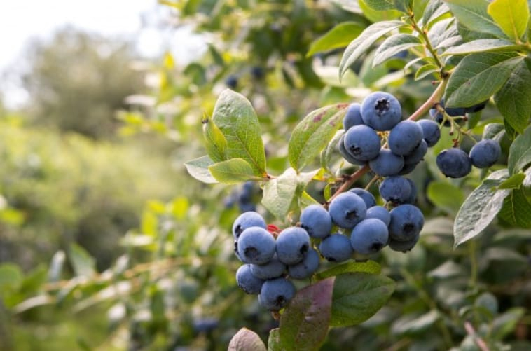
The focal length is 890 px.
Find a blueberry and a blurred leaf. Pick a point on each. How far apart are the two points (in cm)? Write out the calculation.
Blueberry: pixel (381, 111), depth ~ 32.9 cm
Blurred leaf: pixel (240, 129), depth ~ 35.0 cm
Offset in the image plane ~ 5.3 cm
Depth offset = 35.0 - 32.9 = 2.1 cm
Total distance = sqrt(offset in the image plane**2 + depth offset**2) = sqrt(5.3**2 + 2.1**2) = 5.7 cm
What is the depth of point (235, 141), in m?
0.351
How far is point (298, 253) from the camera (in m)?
0.317
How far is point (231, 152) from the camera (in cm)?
35.0
